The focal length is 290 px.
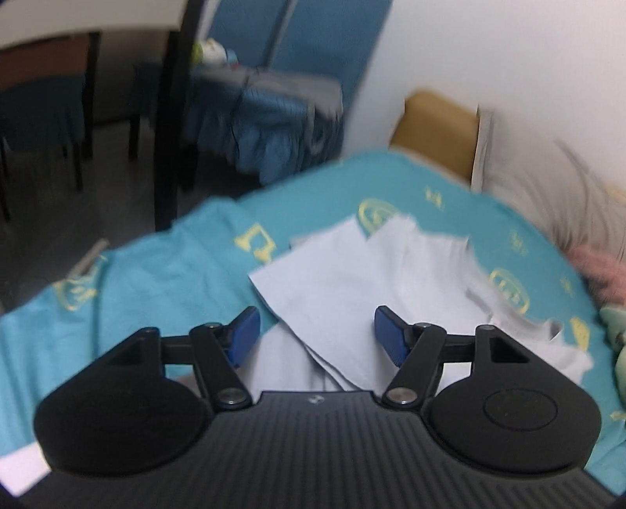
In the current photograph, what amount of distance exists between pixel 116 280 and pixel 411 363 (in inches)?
8.17

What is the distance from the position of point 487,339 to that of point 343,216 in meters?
0.276

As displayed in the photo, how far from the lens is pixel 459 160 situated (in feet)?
2.354

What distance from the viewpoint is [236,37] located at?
0.968 meters

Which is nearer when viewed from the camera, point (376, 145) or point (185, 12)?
point (185, 12)

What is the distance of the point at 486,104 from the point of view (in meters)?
0.680

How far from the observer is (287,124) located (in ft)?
2.328

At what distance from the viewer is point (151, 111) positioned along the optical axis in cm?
87.0

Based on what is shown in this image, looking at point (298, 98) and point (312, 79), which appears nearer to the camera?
point (298, 98)

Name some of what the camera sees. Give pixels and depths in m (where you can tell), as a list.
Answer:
- beige pillow (548, 204): 0.568 m
- turquoise blanket (164, 282): 0.194 m
- folded white garment (352, 290)

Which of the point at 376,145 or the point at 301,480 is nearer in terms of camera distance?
the point at 301,480

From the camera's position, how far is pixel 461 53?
72.0cm

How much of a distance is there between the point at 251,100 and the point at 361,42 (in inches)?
19.63

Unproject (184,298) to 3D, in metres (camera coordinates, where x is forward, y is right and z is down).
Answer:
(0.189, -0.094, 0.039)

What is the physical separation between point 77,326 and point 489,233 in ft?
1.870

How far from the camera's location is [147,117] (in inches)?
35.22

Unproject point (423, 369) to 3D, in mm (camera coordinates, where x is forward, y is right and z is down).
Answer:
(67, 27, 33)

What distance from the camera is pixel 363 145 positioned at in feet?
3.413
